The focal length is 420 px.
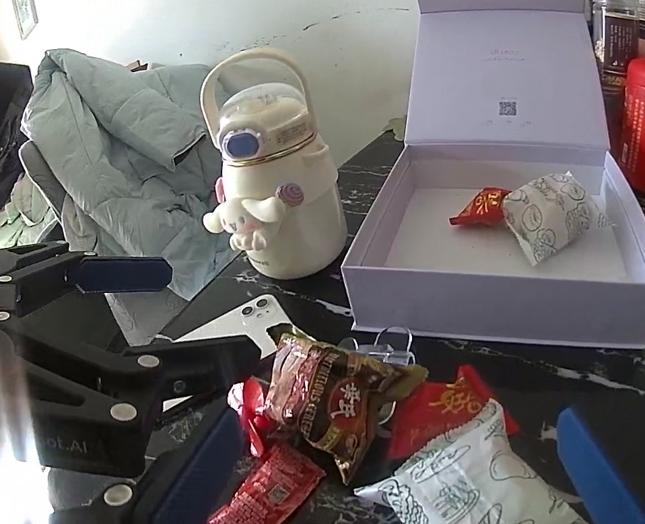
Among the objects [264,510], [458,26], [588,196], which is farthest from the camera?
[458,26]

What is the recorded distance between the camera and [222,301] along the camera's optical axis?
0.387 metres

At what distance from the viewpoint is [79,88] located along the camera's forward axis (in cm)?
72.6

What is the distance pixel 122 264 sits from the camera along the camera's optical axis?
0.668ft

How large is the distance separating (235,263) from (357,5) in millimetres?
551

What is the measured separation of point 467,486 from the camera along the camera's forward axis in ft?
0.502

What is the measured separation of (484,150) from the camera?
406 mm

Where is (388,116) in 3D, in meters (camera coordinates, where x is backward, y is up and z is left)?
(-0.777, 0.290, -0.121)

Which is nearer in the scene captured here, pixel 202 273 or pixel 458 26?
pixel 458 26

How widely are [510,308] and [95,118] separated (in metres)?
0.882

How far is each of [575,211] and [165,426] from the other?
0.376 metres

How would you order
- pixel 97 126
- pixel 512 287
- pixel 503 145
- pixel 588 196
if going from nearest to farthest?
1. pixel 512 287
2. pixel 588 196
3. pixel 503 145
4. pixel 97 126

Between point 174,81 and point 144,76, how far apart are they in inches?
3.11

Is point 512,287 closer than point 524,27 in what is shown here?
Yes

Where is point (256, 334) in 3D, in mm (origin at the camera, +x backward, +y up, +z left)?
(-325, -57, 53)

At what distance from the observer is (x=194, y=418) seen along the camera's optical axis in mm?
281

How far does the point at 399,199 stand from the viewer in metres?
0.410

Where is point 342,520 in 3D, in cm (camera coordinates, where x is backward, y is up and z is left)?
(-19.7, -14.2, -0.6)

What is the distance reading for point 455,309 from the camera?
26.5cm

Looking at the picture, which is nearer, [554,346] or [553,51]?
[554,346]

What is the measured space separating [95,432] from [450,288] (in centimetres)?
22.1

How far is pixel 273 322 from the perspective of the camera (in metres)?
0.332

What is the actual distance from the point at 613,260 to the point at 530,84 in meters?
0.228
